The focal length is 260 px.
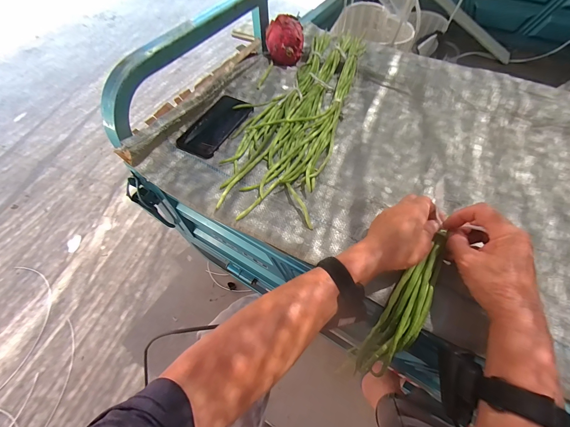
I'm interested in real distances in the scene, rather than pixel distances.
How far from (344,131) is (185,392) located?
49.3 centimetres

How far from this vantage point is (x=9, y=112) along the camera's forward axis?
1823 mm

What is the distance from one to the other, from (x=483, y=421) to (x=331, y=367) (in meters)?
0.930

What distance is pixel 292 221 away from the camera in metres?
0.423

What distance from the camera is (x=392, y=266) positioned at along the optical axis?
0.319 m

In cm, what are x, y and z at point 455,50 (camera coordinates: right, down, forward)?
(75.7, -72.6, 117.3)

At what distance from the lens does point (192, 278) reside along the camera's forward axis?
1250 mm

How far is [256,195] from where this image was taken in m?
0.449

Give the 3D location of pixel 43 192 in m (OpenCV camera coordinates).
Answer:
(-1.313, -0.116, 1.436)

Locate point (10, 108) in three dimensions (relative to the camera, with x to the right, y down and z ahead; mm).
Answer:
(-1924, -734, 1848)

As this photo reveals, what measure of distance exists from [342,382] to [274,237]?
0.929m

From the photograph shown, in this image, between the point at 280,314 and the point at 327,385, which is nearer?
the point at 280,314

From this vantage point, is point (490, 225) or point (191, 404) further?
point (490, 225)

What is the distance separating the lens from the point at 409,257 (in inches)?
12.50

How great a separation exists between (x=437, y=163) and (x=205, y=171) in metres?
0.426

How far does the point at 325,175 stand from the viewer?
18.60 inches

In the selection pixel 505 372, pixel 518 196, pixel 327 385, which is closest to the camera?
pixel 505 372

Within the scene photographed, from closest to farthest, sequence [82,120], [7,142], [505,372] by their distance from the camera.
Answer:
[505,372]
[7,142]
[82,120]

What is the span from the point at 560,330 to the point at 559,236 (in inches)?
5.88

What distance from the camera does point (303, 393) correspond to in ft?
3.395

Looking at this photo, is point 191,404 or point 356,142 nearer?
point 191,404

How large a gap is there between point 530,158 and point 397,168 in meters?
0.261

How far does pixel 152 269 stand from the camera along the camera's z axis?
1264mm
